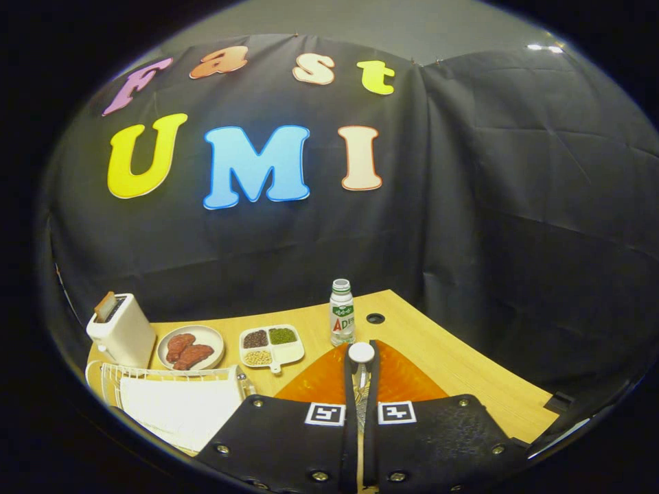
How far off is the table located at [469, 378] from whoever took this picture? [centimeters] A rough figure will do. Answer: Maybe 31 centimeters.
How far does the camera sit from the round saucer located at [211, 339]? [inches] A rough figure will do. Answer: Close to 19 inches.
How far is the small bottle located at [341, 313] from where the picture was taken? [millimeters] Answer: Roughly 433 millimeters from the viewpoint.
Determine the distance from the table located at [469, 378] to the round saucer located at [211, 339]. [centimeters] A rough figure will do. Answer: It's about 62 centimeters.
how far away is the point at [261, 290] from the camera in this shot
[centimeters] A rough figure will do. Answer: Maybe 75 centimeters.
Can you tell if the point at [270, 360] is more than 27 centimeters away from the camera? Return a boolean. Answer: true
